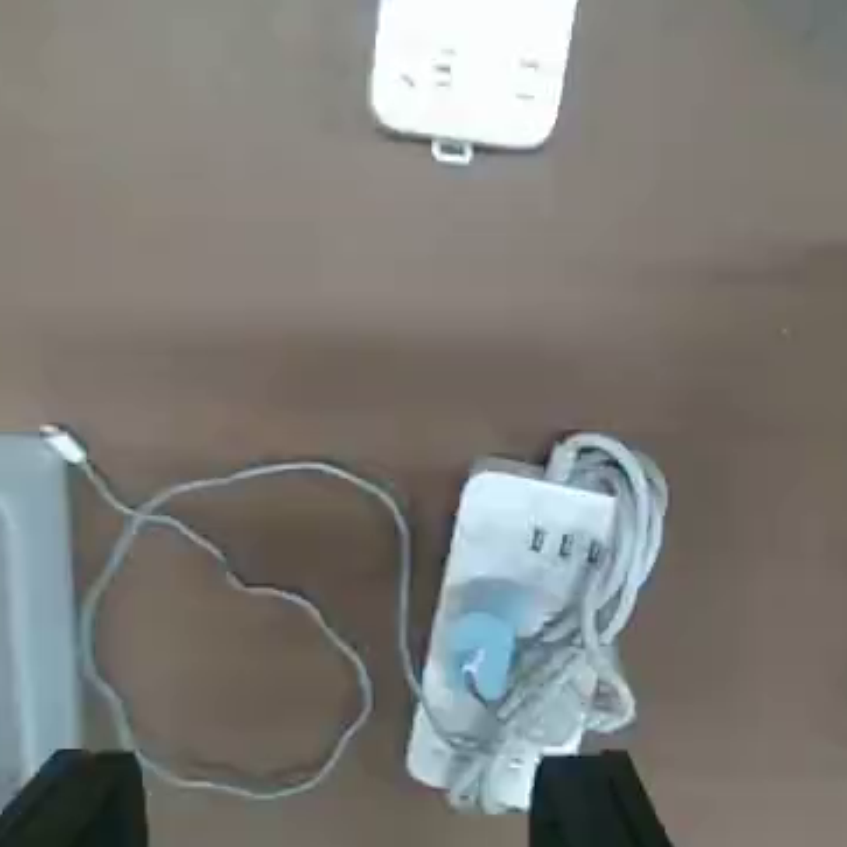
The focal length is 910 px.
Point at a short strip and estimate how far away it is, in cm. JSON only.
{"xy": [556, 554], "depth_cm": 43.9}
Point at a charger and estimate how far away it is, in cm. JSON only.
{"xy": [470, 649], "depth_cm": 41.9}
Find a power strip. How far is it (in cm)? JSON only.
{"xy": [484, 22], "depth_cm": 37.0}
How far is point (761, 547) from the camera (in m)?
0.492
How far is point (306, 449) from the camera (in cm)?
45.1
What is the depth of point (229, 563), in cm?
46.8
